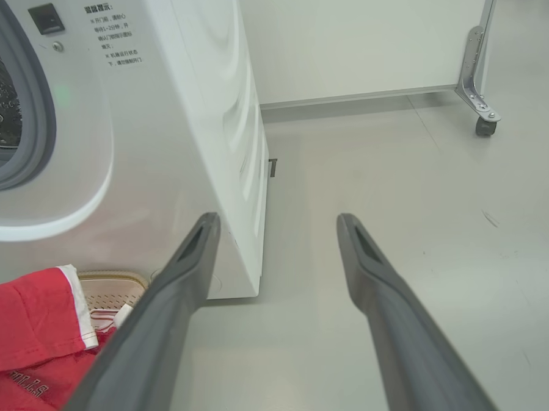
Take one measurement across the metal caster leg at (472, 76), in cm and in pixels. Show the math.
Actual size ≈ 24.5 cm
Edges: (466, 43), (484, 136)
Size in pixels = √((484 − 466)² + (136 − 43)²) = 95 px
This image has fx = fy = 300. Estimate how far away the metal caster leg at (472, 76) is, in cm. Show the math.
Distance = focal length × actual size / size in pixels = 300 × 24.5 / 95 = 77.4 cm
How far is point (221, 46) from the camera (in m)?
0.415
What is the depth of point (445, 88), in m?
0.819
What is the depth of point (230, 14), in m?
0.495
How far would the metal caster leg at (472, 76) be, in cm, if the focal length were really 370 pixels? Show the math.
Distance = focal length × actual size / size in pixels = 370 × 24.5 / 95 = 95.4 cm
